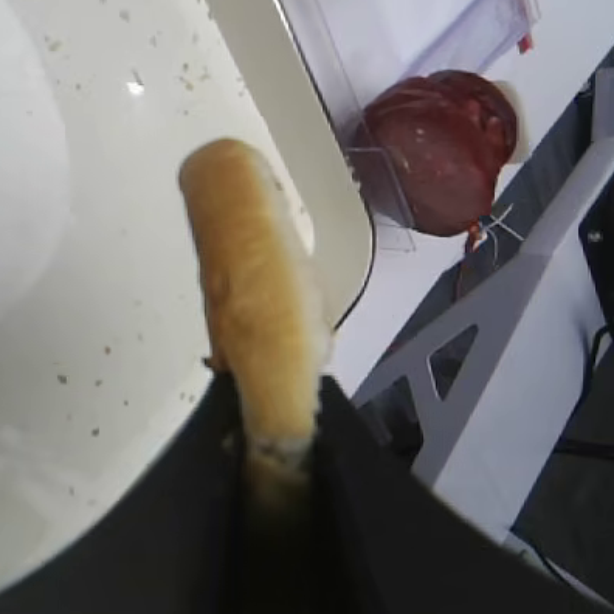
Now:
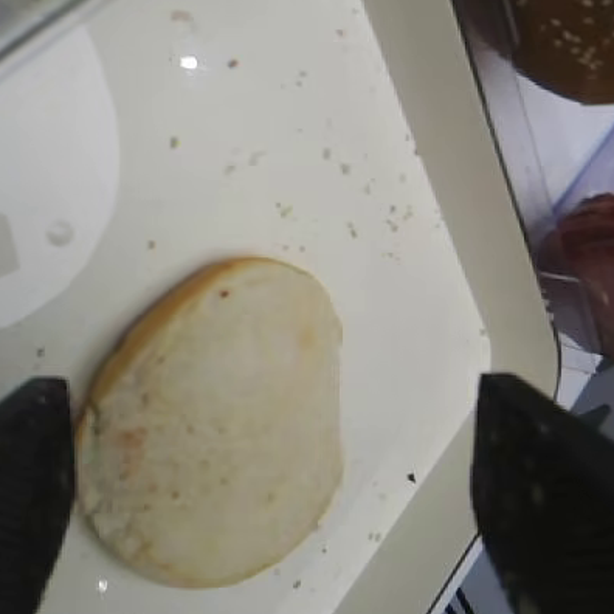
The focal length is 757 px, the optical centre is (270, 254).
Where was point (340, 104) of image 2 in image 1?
out of view
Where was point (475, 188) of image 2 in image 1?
[267, 50]
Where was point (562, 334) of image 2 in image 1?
[376, 211]
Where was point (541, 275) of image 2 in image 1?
[349, 149]
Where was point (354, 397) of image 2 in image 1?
[154, 248]
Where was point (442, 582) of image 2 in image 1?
hidden
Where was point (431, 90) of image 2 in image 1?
out of view
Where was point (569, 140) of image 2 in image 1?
[392, 36]
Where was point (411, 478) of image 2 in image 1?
hidden
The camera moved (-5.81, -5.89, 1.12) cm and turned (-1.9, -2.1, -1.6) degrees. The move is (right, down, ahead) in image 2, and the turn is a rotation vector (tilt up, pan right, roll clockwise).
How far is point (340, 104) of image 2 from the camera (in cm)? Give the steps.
Same point in image 1: out of view, so can't triangulate
Depth by eye ≈ 22.5 cm
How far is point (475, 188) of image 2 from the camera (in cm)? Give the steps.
Same point in image 1: (267, 50)
Lens distortion: small
With the camera's turn undone = (267, 50) rotated by (1.9, 2.1, 1.6) degrees = (301, 23)
Disparity in x = 301 − 475 = -174 px
Pixels from centre = 301 − 270 = 31 px
Depth = (focal length × move right − pixels from centre × move ahead) / disparity = (757 × (-5.81) − 31 × 1.12) / (-174) = (-4398.17 − 34.72) / (-174) = -4432.89 / (-174) = 25.5 cm
